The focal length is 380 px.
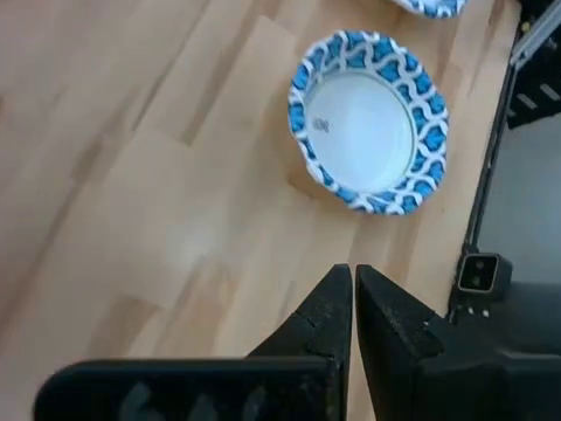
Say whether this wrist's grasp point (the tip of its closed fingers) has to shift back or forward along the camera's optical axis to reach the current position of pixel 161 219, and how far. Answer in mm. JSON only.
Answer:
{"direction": "forward", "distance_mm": 205}

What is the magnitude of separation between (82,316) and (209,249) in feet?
0.333

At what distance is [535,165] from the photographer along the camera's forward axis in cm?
176.6

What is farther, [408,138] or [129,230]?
[408,138]

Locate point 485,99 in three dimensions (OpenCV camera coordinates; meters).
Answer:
(0.268, -0.145, 0.470)

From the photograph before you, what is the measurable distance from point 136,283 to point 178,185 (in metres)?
0.083

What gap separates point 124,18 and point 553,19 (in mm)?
510

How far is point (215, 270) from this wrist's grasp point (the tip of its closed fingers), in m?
0.229

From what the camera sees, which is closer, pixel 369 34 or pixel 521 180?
pixel 369 34

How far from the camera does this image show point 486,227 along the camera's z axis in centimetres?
43.5

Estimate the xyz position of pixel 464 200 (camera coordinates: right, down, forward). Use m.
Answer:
(0.221, -0.012, 0.435)

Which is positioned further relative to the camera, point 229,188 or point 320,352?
point 229,188

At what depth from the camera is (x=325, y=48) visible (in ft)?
1.111

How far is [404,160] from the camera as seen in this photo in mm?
396

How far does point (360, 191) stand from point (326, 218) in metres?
0.045

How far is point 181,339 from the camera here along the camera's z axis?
12.05 inches

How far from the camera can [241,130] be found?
34.6cm

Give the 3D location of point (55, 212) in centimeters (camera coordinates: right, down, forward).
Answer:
(-16.1, 0.1, 28.7)

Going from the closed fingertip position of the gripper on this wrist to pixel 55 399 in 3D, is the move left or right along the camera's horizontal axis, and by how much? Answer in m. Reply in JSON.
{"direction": "left", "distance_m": 0.042}

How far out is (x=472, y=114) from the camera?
45.8 cm

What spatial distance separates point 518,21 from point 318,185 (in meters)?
0.421

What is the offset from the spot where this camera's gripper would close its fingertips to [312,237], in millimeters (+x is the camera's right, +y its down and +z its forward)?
(10, 6, 250)

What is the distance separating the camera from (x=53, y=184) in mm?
289

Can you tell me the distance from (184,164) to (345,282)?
259mm

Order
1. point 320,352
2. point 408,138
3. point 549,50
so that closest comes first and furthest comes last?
point 320,352
point 408,138
point 549,50

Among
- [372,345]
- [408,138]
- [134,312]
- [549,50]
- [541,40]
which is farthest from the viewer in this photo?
[549,50]

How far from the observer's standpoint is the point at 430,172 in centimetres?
37.3
